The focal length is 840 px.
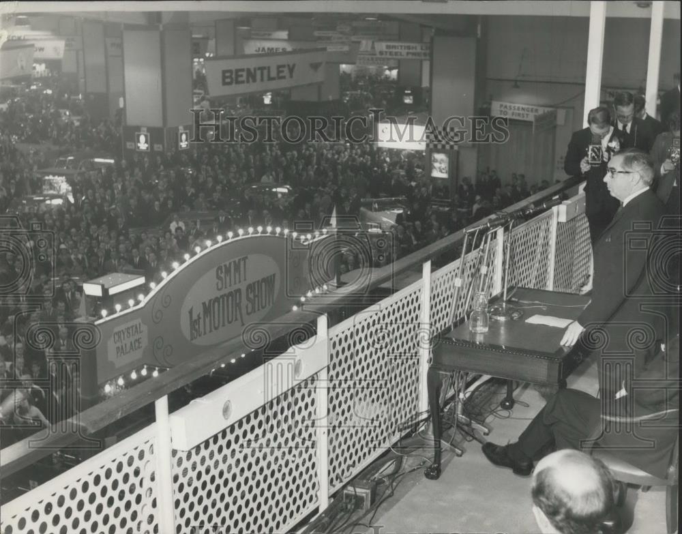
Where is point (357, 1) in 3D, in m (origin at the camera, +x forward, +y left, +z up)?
(14.09, -0.27, 4.43)

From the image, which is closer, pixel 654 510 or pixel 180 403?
pixel 654 510

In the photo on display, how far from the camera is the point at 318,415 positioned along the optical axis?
3.88 metres

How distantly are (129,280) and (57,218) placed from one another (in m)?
8.64

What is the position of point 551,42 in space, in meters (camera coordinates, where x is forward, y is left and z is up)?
(23.17, -5.78, 6.16)

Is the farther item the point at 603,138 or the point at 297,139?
the point at 297,139

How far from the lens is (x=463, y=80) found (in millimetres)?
23203

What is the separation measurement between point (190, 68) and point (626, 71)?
36.0ft

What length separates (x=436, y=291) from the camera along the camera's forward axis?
15.8 ft

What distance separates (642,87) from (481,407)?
58.9 feet

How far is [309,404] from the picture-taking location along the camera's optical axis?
3.85 metres

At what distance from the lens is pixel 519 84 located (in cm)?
2392

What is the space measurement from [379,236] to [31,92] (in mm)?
28368

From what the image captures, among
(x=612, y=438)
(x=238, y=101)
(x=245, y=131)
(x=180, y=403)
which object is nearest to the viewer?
(x=612, y=438)

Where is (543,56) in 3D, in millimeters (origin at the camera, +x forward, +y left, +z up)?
(23406, -5608, 5826)

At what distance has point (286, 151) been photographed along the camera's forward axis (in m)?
25.3

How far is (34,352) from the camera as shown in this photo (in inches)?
404

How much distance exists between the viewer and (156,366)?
282 inches

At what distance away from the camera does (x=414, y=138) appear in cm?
2416

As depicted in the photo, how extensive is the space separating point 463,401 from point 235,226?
42.0ft

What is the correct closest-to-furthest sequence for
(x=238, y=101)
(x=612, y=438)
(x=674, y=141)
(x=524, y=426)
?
(x=612, y=438), (x=524, y=426), (x=674, y=141), (x=238, y=101)

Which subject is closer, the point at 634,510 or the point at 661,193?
the point at 634,510

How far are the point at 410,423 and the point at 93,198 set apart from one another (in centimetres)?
1555
